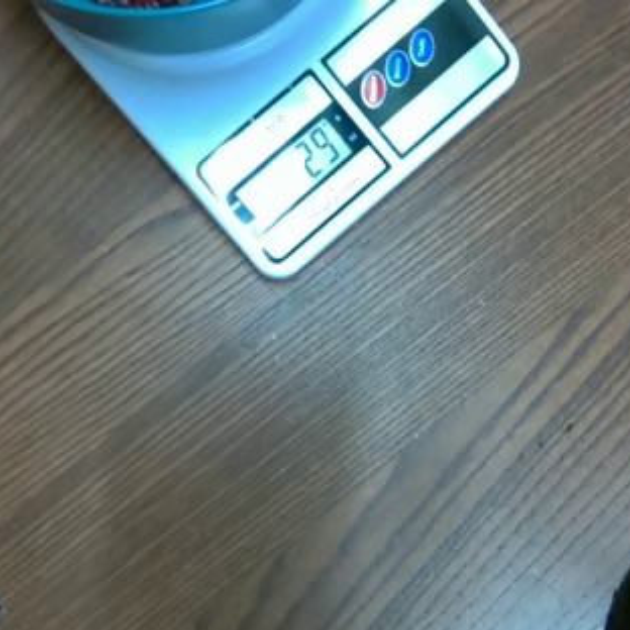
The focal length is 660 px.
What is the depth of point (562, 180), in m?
0.31
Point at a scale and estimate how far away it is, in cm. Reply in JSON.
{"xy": [293, 120], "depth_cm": 28.6}
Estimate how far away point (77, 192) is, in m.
0.30
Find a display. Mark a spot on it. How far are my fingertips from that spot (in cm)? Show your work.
Where the fingertips would meet: at (301, 597), depth ≈ 9.5 cm
Display: at (320, 150), depth ≈ 28.8 cm
Forward = object depth - fingertip depth = 28.8 - 9.5 = 19.3 cm
Right of the fingertips ≈ 0.6 cm
Down from the fingertips ≈ -12.8 cm
Total distance = √(forward² + right² + down²) = √(19.3² + 0.6² + (-12.8)²) = 23.2 cm
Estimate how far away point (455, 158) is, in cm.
30.8
